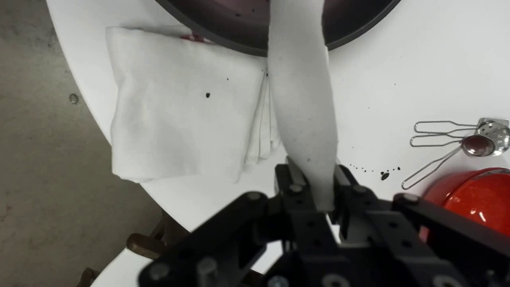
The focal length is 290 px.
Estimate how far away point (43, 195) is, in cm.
103.8
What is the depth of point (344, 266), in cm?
7.6
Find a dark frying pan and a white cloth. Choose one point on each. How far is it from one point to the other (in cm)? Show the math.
Dark frying pan: pixel (231, 21), depth ≈ 29.9 cm
White cloth: pixel (190, 83), depth ≈ 29.0 cm
Offset in the image plane ≈ 7.6 cm
Depth offset = 29.9 - 29.0 = 0.9 cm
Total distance = √(offset in the image plane² + depth offset²) = √(7.6² + 0.9²) = 7.7 cm
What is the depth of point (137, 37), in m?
0.258
